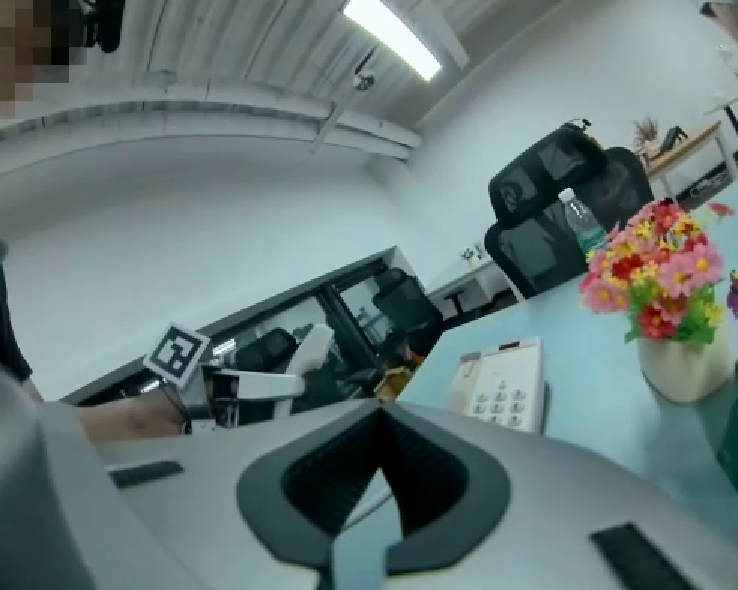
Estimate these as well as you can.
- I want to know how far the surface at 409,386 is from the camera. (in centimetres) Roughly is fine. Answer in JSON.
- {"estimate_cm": 59}
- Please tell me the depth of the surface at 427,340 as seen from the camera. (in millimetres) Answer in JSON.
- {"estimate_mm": 1675}
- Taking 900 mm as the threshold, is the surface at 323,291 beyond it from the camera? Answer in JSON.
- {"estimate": true}
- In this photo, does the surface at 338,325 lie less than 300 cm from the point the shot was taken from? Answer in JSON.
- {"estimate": true}
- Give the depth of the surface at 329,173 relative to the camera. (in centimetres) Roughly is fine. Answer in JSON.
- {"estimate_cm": 235}
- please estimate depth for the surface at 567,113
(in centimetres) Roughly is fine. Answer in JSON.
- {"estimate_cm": 136}
